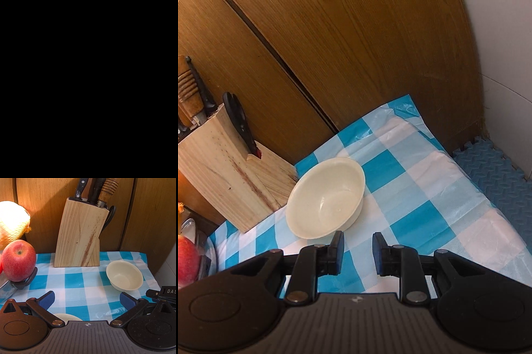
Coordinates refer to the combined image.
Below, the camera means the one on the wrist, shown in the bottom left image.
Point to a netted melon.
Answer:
[3,225]

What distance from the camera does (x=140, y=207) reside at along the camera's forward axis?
276mm

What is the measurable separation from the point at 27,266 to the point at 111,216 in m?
0.231

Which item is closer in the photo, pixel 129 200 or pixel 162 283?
pixel 129 200

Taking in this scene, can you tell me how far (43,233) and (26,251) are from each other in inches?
6.80

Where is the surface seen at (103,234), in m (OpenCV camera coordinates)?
(0.055, -0.115, 0.355)

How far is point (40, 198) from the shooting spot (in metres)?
0.225

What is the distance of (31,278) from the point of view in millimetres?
195

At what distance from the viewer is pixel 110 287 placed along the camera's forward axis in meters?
0.287

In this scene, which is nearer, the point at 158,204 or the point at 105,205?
the point at 105,205

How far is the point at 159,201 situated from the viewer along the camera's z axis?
0.829 feet

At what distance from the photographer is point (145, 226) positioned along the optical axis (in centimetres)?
33.6

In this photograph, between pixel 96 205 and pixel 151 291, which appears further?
pixel 96 205

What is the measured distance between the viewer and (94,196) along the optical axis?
8.48 inches

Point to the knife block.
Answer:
(80, 234)

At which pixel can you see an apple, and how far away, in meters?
[18, 260], 0.152 meters

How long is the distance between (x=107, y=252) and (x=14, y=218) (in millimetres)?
349

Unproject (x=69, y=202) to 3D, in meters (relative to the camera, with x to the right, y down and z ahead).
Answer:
(-0.042, -0.145, 0.195)

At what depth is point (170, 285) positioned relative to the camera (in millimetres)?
465

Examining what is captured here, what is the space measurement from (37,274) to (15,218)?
0.187 metres
